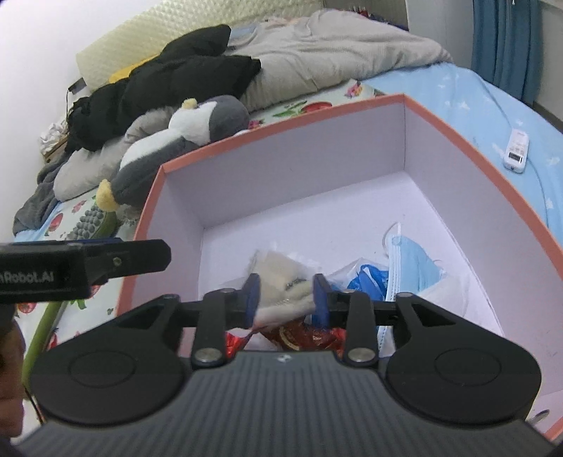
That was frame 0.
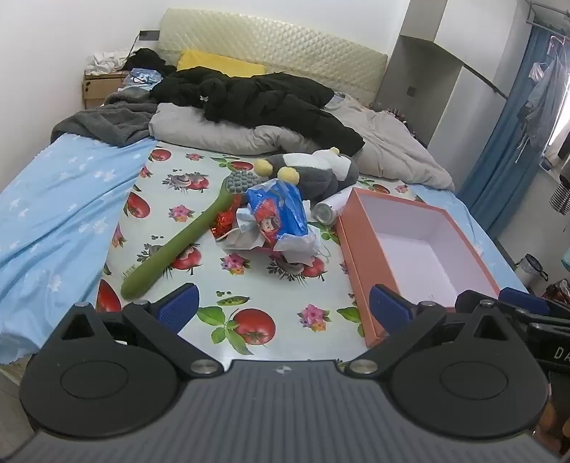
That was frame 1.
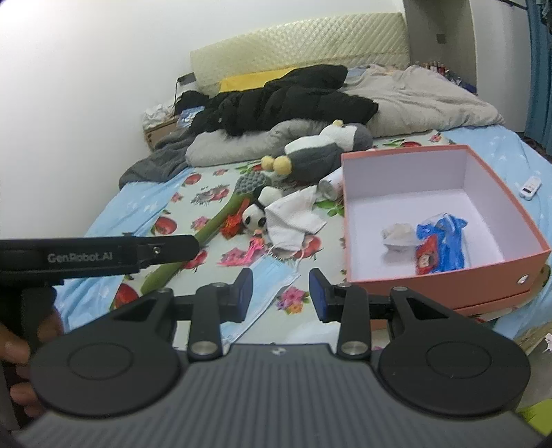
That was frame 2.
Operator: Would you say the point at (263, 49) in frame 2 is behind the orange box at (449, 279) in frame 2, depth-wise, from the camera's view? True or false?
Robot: true
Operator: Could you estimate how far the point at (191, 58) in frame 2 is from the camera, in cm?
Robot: 186 centimeters
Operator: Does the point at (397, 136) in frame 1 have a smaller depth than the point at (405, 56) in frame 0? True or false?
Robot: false
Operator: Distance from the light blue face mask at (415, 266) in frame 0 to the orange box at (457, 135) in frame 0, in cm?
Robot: 13 centimeters
